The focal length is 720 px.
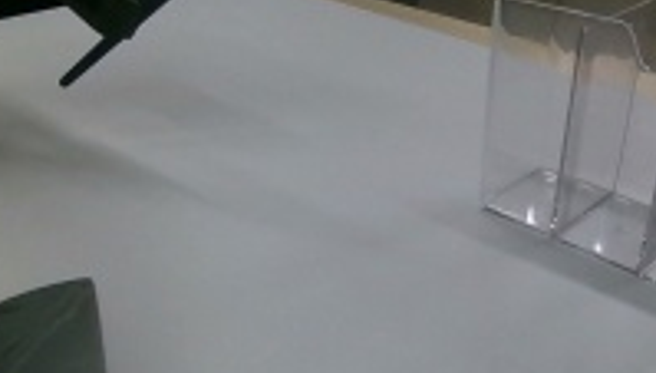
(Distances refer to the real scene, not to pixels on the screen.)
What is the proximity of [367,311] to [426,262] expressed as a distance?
4.2 centimetres

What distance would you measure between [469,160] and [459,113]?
6.1 centimetres

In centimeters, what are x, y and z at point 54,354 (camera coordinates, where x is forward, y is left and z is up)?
(7.1, 2.7, -1.7)

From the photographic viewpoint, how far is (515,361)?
24.6cm

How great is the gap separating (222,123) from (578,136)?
0.737ft

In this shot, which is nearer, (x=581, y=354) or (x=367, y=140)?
(x=581, y=354)

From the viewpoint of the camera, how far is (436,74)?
19.69 inches

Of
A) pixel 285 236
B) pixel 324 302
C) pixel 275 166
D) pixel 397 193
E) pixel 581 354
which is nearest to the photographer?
pixel 581 354

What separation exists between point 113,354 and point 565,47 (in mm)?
204

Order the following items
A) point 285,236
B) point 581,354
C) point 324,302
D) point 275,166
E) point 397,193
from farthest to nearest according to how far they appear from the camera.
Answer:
point 275,166
point 397,193
point 285,236
point 324,302
point 581,354

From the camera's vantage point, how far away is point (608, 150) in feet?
0.902

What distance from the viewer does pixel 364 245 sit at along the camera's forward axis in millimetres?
315

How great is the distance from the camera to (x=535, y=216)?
0.314 meters

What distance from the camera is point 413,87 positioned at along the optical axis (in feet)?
1.578

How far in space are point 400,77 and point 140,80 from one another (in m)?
0.176

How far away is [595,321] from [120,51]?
420 mm

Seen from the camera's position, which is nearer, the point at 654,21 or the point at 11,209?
the point at 654,21

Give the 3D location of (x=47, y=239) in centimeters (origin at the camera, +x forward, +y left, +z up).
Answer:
(33.3, 12.6, -2.4)

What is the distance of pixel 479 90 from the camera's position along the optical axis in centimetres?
47.0

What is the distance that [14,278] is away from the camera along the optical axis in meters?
0.307

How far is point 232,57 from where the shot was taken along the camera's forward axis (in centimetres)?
54.3

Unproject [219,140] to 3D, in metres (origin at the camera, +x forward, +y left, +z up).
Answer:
(0.419, 0.061, 0.026)

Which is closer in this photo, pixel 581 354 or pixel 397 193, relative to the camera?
pixel 581 354
